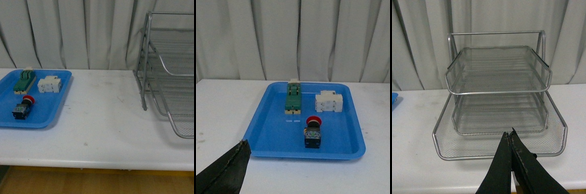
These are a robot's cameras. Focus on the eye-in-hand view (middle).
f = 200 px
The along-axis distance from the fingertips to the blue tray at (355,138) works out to 28 cm.
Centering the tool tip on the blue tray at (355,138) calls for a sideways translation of 10 cm to the right.
